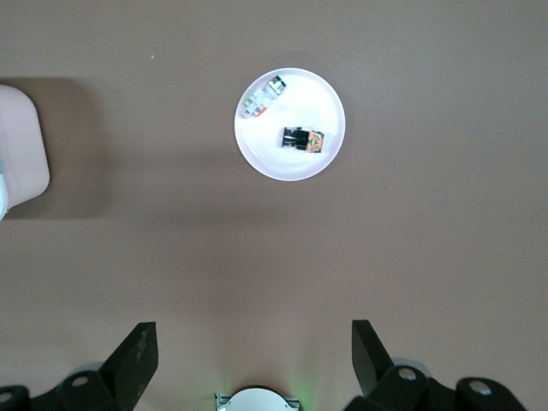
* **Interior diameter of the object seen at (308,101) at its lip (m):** 0.172
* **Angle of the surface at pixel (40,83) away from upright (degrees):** 90
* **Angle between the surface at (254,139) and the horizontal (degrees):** 20
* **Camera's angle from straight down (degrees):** 16
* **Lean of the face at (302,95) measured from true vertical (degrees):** 80
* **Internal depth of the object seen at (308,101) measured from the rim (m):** 0.014
